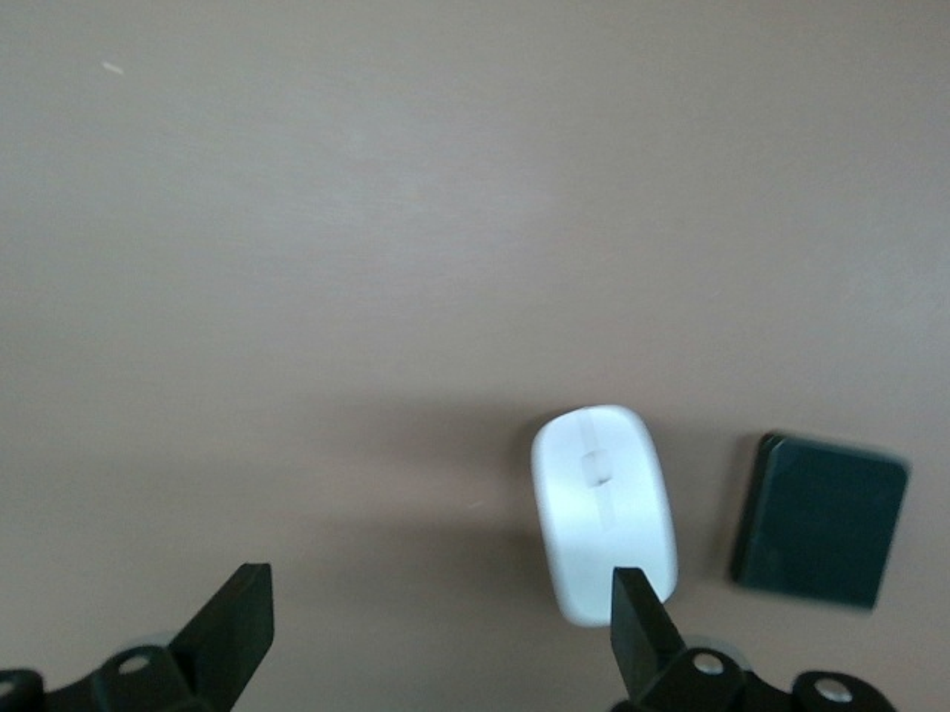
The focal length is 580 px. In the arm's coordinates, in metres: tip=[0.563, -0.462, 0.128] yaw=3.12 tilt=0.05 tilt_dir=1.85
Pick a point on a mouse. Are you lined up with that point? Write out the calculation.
Mouse: pixel (601, 505)
Going straight down, the gripper lands at: (455, 448)
Offset right in the image ≈ 0.071 m
Offset up in the image ≈ -0.022 m
Image right, in the arm's axes = (cos(yaw), sin(yaw)) = (cos(3.12), sin(3.12)) = (-1.000, 0.022)
Image up, in the arm's axes = (-sin(yaw), cos(yaw)) = (-0.022, -1.000)
Move = offset right × image right + offset up × image up = 0.071 × (-1.000, 0.022) + (-0.022) × (-0.022, -1.000) = (-0.071, 0.024) m
Goal = tip + move = (0.563, -0.462) + (-0.071, 0.024) = (0.492, -0.438) m
Distance to move = √((-0.071)² + 0.024²) = 0.075 m
Lined up (within 0.02 m)? 0.075 ≥ 0.02, so no
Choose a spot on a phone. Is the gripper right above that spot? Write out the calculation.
Phone: pixel (820, 516)
Going straight down, the gripper lands at: (455, 448)
Offset right in the image ≈ 0.185 m
Offset up in the image ≈ -0.037 m
Image right, in the arm's axes = (cos(yaw), sin(yaw)) = (cos(3.12), sin(3.12)) = (-1.000, 0.022)
Image up, in the arm's axes = (-sin(yaw), cos(yaw)) = (-0.022, -1.000)
Move = offset right × image right + offset up × image up = 0.185 × (-1.000, 0.022) + (-0.037) × (-0.022, -1.000) = (-0.184, 0.041) m
Goal = tip + move = (0.563, -0.462) + (-0.184, 0.041) = (0.379, -0.421) m
Distance to move = √((-0.184)² + 0.041²) = 0.189 m
Lined up (within 0.02 m)? 0.189 ≥ 0.02, so no
